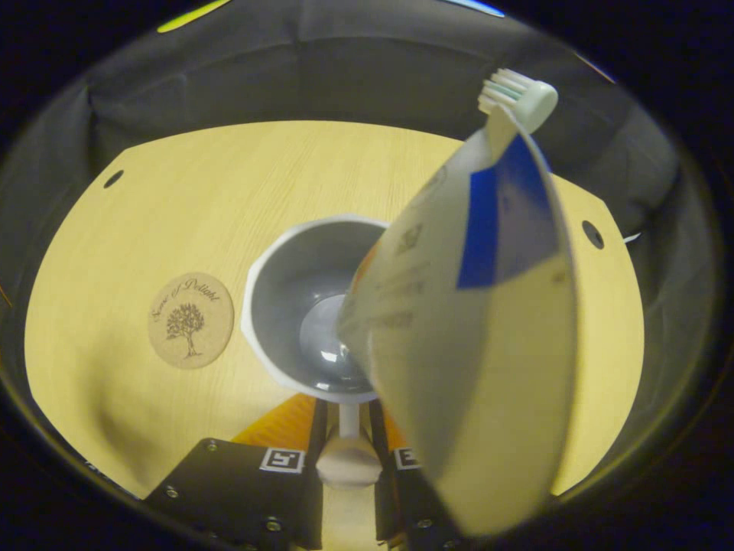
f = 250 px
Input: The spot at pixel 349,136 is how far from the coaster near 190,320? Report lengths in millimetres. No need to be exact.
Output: 320
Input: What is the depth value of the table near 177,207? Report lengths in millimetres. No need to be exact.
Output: 217
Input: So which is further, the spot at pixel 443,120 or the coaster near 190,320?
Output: spot at pixel 443,120
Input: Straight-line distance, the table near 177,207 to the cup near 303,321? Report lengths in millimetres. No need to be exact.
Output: 236
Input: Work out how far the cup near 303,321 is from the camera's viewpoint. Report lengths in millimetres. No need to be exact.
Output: 147
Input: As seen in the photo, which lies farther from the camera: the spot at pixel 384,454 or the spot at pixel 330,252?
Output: spot at pixel 330,252
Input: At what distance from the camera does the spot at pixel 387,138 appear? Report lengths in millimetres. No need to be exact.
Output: 300
